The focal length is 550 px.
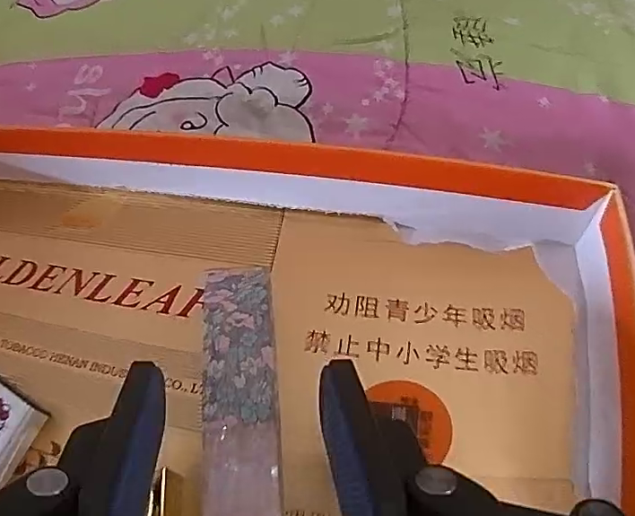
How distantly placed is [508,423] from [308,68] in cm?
17.4

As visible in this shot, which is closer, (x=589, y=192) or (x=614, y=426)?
(x=614, y=426)

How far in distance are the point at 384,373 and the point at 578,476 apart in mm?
69

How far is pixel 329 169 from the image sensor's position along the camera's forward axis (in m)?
0.18

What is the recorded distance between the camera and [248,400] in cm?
13.6

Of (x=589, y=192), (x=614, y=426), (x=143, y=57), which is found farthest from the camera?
(x=143, y=57)

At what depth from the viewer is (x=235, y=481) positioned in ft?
0.41

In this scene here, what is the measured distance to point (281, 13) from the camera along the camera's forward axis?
272mm

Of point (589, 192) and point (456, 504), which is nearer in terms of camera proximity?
point (456, 504)

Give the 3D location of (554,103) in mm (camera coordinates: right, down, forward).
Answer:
(112, -70, 233)

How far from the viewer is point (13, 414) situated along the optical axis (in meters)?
0.14

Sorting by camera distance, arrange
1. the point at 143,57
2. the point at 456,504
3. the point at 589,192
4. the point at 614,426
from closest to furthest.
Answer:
the point at 456,504, the point at 614,426, the point at 589,192, the point at 143,57

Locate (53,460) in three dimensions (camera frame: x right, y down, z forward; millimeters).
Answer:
(-77, 62, 142)

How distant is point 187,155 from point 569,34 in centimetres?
22.4

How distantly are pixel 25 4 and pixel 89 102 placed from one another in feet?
0.47

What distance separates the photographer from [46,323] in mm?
169

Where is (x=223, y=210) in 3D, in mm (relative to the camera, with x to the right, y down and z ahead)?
(-33, -17, 195)

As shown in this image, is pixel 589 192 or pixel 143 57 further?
pixel 143 57

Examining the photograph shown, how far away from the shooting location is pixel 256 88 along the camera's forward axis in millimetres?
236

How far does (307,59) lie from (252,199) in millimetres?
93

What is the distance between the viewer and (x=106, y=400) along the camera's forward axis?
0.15 metres

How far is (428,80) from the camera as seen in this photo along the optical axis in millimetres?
240

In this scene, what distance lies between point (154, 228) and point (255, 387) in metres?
0.08
